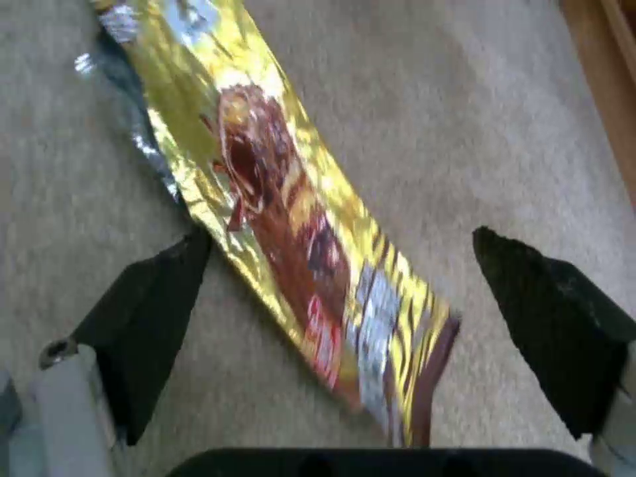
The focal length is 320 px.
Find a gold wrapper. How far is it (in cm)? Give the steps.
Position in the image: (298, 225)
Opposite edges: (222, 248), (338, 167)
Apparent size = √((338 - 222)² + (248 - 167)²) = 141 px
True size ≈ 7.1 cm
Depth = focal length · true size / apparent size = 320 · 7.1 / 141 = 16.1 cm
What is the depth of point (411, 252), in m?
0.192
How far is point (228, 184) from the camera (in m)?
0.139
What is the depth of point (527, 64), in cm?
41.5
